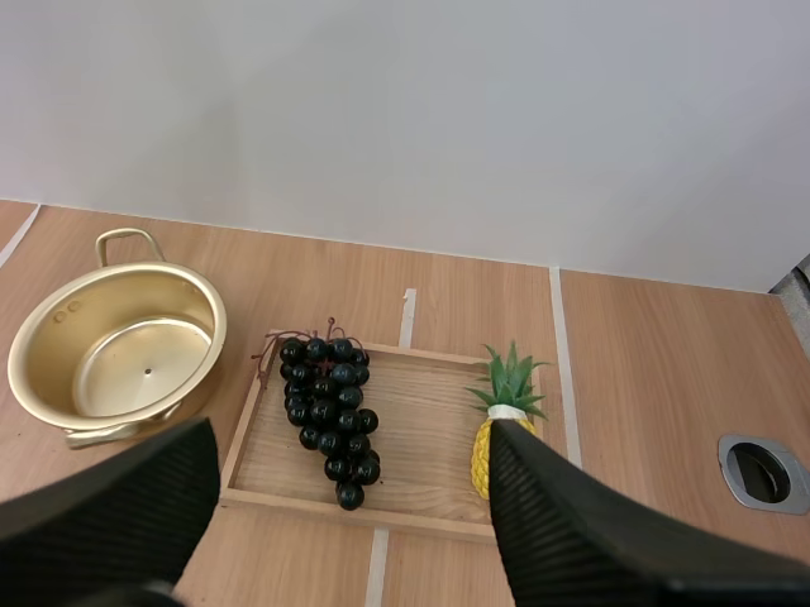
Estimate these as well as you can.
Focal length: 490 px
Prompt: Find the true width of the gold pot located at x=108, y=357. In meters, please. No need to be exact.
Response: 0.16 m

